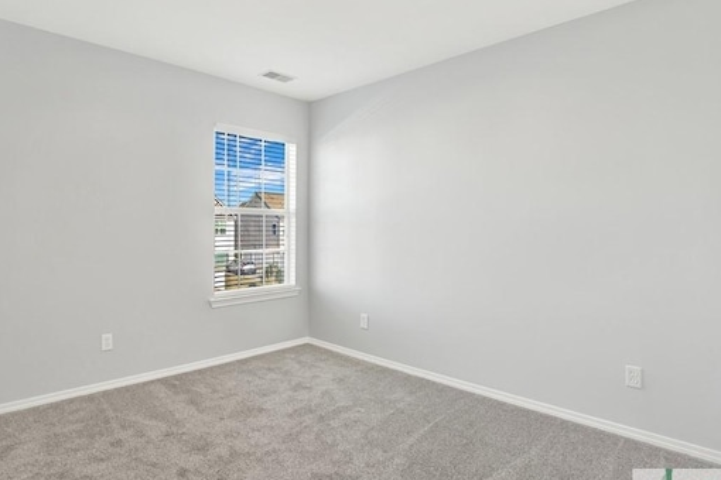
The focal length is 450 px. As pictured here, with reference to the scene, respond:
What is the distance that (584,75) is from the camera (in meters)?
2.86

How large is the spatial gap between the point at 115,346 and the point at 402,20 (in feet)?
10.0

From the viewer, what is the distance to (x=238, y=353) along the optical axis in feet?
13.1

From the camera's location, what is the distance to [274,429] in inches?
103

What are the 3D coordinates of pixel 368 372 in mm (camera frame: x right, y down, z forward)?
(52, 1093, 3754)

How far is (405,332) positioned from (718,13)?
282cm

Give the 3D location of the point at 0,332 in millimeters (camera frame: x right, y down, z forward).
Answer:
(-2295, 590, 2685)

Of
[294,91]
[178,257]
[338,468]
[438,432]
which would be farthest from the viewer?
[294,91]

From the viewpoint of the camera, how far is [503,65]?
3.20 meters

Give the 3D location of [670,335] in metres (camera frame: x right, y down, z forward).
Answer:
(1.69, 0.52, 2.62)

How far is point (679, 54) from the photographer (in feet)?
8.38

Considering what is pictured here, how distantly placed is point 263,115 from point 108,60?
4.65 ft

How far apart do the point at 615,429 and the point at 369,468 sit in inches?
60.0

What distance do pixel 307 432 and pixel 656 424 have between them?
195 centimetres

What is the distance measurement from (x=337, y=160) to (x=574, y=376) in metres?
2.66

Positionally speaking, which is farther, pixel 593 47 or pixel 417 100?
pixel 417 100

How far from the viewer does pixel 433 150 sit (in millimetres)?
3605

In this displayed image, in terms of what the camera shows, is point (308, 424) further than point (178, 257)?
No

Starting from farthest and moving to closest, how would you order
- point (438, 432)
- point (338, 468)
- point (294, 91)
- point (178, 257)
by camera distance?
point (294, 91), point (178, 257), point (438, 432), point (338, 468)

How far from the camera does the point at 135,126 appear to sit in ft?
10.7

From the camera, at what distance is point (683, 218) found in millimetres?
2562

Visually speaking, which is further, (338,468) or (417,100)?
(417,100)

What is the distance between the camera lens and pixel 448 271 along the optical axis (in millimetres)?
3535
